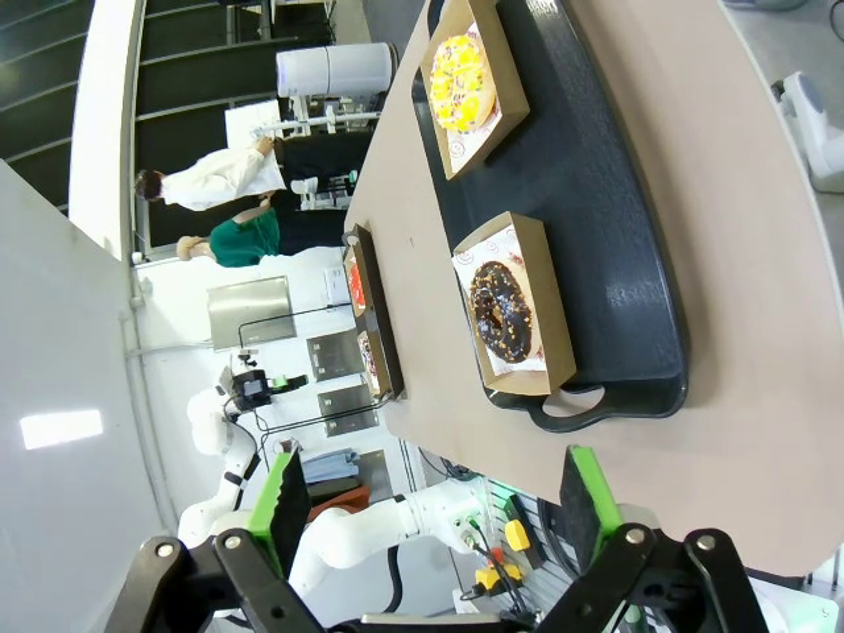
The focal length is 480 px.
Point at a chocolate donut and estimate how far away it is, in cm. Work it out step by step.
Pixel: (499, 303)
Edge pixels: (487, 262), (516, 361)
Apparent size = √((516 - 487)² + (361 - 262)²) = 103 px
Physical size ≈ 9.0 cm
Distance = focal length · physical size / apparent size = 480 · 9.0 / 103 = 41.9 cm
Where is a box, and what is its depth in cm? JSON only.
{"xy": [517, 104], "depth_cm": 33.8}
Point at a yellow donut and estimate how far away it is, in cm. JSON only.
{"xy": [462, 78], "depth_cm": 37.3}
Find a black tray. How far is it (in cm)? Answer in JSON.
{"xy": [561, 170], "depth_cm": 33.7}
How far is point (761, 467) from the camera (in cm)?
21.1
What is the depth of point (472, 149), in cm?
40.4
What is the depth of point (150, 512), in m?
3.34
